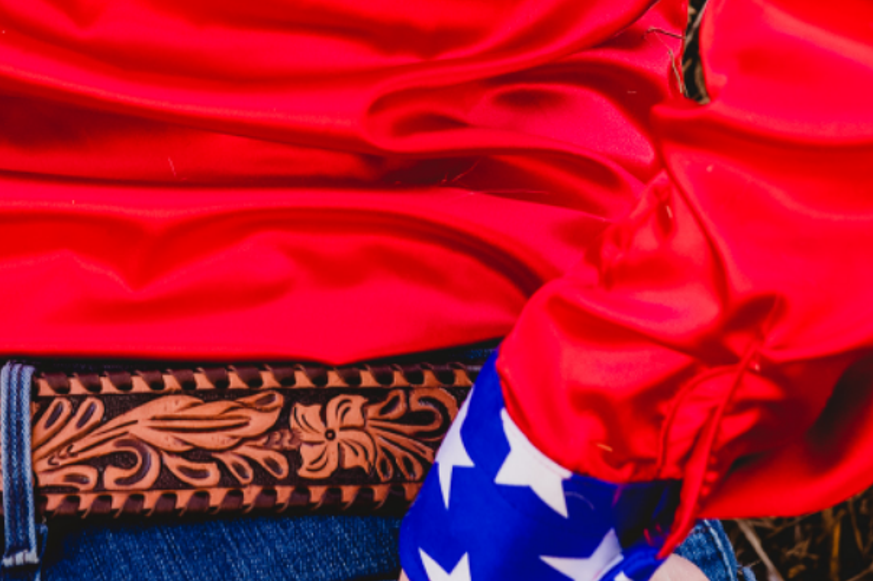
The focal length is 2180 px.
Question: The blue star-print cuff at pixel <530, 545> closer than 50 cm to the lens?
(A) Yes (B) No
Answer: (B) No

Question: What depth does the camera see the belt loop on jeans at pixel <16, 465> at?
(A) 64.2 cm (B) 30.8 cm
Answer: (A) 64.2 cm

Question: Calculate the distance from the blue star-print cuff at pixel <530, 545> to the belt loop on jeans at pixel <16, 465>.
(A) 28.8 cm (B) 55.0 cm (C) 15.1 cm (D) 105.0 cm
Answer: (C) 15.1 cm

